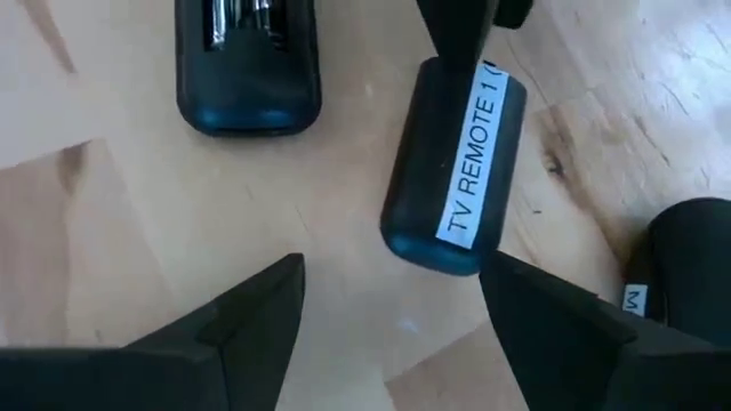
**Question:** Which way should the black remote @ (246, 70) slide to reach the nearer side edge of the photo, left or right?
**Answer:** left

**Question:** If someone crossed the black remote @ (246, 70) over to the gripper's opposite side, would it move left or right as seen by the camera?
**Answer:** right

